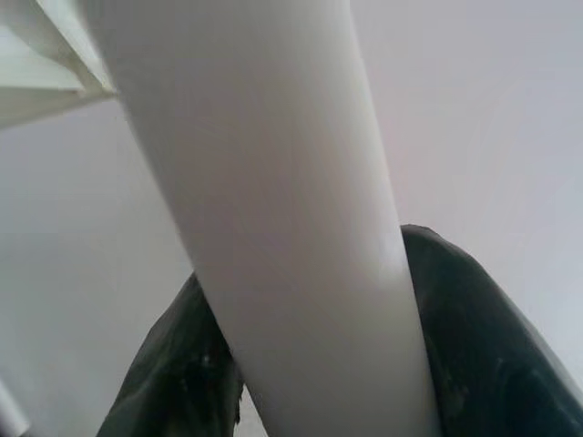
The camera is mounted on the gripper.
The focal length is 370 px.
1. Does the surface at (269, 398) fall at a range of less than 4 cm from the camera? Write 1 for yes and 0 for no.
0
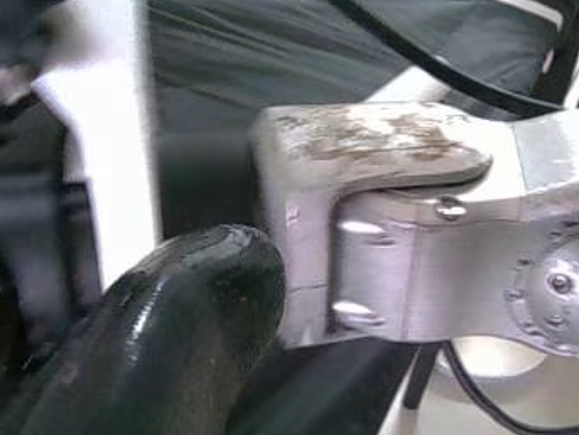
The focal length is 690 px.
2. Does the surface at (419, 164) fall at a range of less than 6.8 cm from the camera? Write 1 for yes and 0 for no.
0
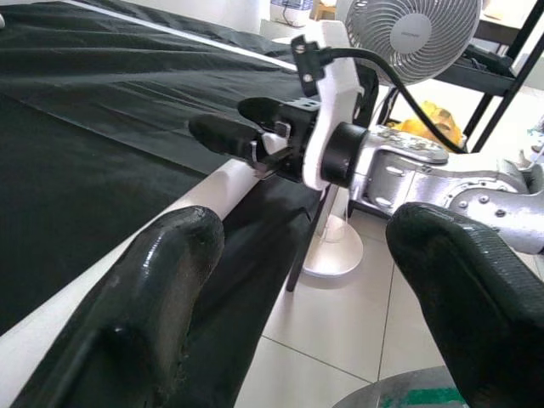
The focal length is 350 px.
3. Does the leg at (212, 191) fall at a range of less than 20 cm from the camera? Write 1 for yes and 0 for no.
0
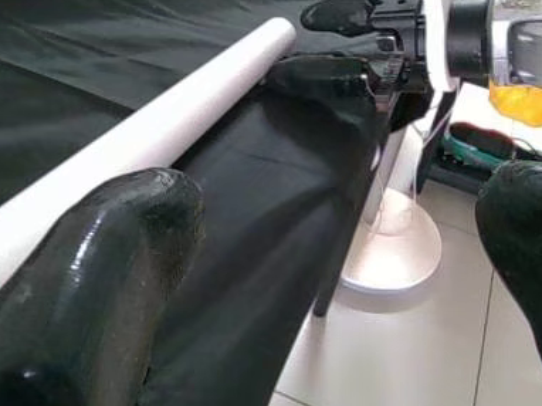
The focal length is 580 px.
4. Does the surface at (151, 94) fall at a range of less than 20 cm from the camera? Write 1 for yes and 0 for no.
0
